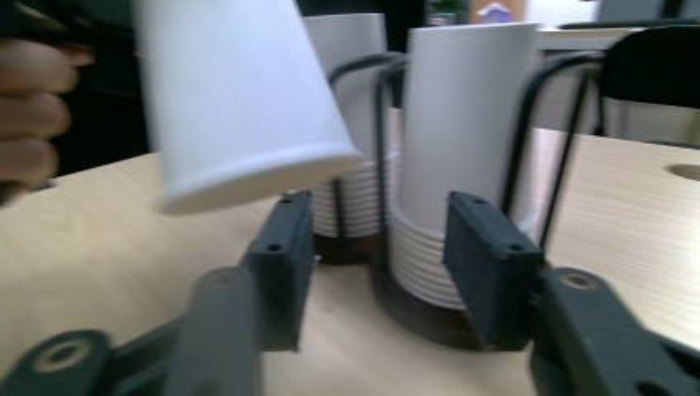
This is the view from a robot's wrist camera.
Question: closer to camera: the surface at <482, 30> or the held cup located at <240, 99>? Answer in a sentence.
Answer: Comparing how far the surface at <482, 30> and the held cup located at <240, 99> are from the camera, the nearer is the held cup located at <240, 99>.

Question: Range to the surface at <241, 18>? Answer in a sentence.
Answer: Along the camera's viewing axis, the surface at <241, 18> is 4 inches out.

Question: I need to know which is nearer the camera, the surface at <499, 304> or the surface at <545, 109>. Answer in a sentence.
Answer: The surface at <499, 304> and the surface at <545, 109> differ in depth, and the closer of them is the surface at <499, 304>.

